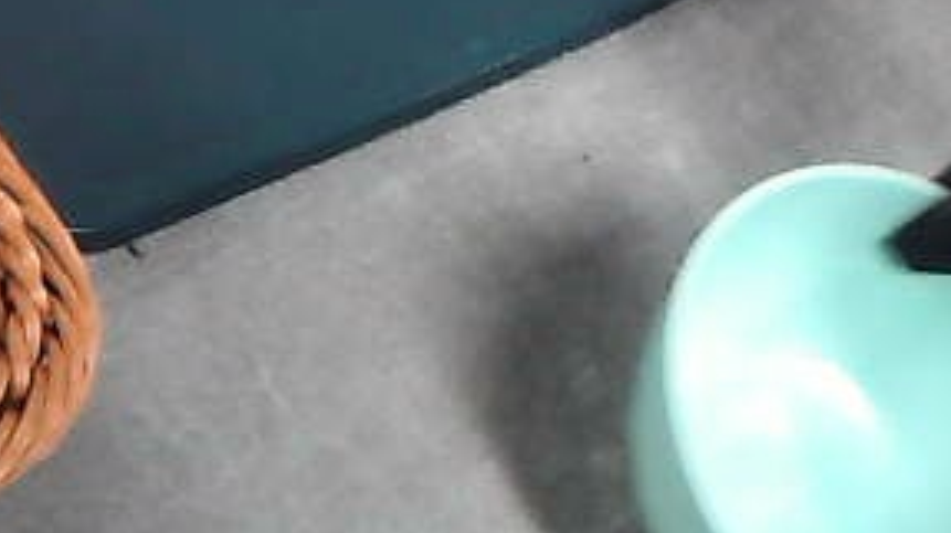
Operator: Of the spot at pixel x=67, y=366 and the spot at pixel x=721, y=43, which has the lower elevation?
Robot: The spot at pixel x=721, y=43.
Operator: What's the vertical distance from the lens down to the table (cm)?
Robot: Around 30.1 centimetres.
